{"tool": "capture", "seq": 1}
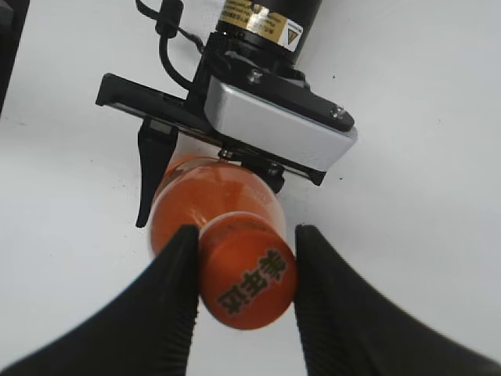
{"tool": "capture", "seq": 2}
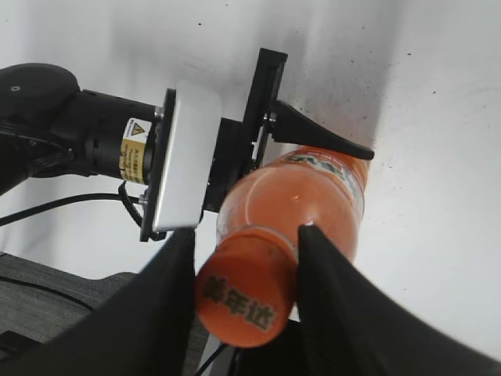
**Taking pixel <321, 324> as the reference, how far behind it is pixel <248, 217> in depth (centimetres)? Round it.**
5 centimetres.

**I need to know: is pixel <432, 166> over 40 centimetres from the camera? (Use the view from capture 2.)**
Nope.

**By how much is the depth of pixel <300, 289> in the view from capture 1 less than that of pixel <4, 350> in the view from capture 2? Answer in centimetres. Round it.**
38 centimetres.

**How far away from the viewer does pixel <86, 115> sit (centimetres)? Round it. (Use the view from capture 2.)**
25 centimetres.

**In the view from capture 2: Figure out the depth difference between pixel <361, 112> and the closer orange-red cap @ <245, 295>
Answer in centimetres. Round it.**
21 centimetres.

